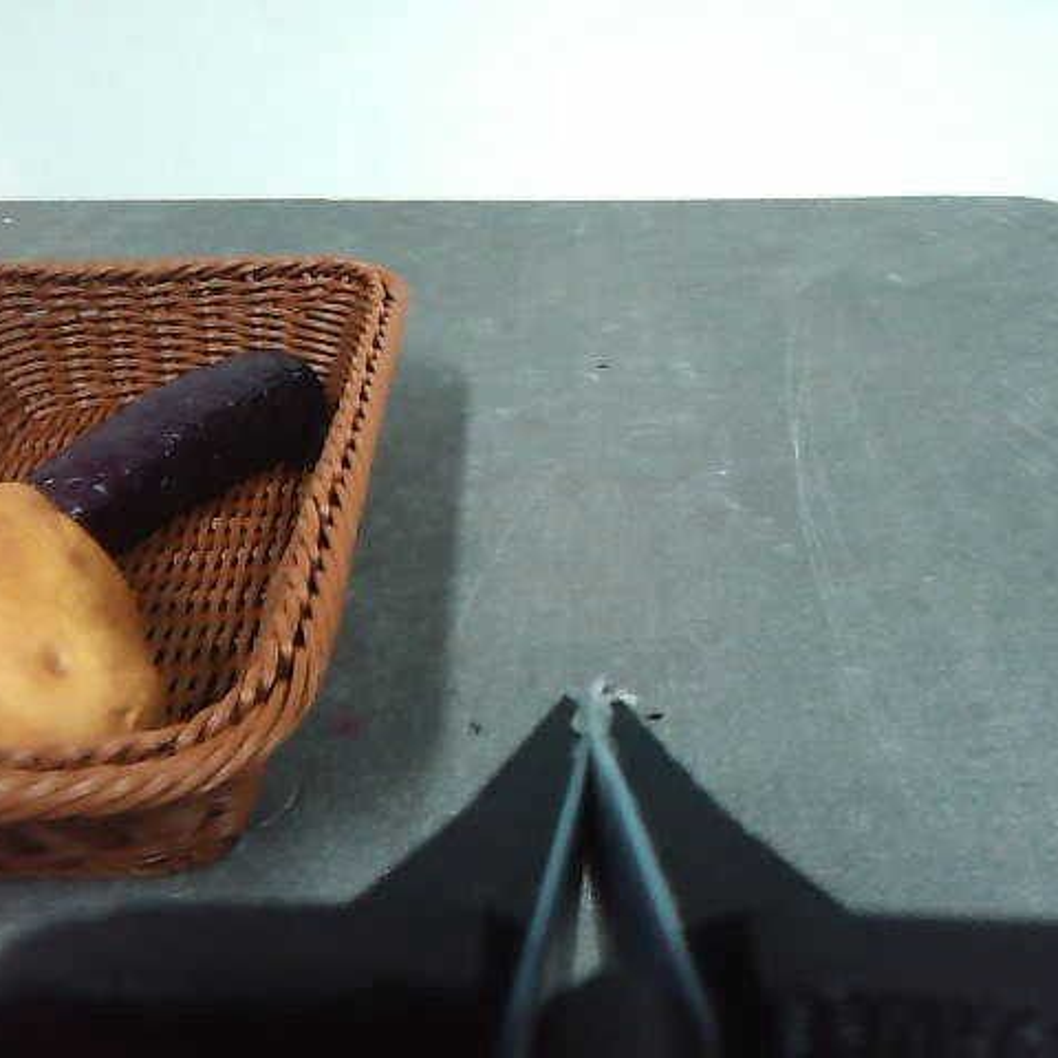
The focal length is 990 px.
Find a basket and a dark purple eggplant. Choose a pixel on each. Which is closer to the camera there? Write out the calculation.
Basket: at (7, 358), depth ≈ 39.9 cm
Dark purple eggplant: at (247, 413), depth ≈ 35.2 cm
Depths: 35.2 < 39.9
Answer: dark purple eggplant
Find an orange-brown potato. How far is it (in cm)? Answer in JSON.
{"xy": [14, 627], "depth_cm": 22.5}
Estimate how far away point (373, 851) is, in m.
0.255
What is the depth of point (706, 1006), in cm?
6.8
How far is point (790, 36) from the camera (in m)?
0.652
